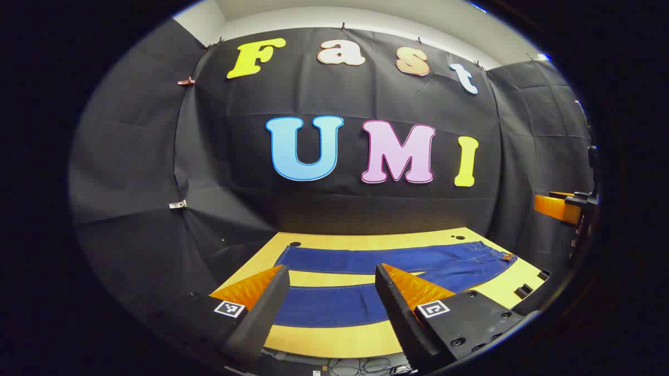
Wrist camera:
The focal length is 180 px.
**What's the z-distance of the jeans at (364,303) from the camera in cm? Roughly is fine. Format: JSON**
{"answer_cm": 39}

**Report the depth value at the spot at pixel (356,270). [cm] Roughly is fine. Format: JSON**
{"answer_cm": 59}

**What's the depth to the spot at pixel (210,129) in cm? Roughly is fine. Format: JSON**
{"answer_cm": 73}

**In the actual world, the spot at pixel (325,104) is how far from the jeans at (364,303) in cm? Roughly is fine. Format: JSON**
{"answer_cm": 89}

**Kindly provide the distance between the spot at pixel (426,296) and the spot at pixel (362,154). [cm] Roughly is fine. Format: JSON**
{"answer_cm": 77}

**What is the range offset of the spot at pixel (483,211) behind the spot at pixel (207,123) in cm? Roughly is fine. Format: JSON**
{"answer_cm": 18}

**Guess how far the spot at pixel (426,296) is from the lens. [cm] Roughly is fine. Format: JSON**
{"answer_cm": 8}

